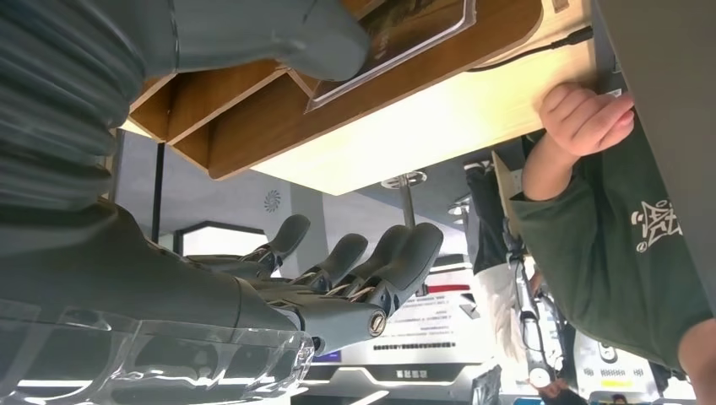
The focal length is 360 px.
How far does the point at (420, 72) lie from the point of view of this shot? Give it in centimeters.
Approximately 15.0 centimeters
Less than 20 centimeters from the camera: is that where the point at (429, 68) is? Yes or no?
Yes
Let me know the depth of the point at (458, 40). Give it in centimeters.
Approximately 14.3 centimeters
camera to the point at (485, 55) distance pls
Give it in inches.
Approximately 5.3 inches
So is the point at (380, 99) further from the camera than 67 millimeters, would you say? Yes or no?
Yes
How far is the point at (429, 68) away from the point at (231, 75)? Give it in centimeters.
Approximately 10.2 centimeters
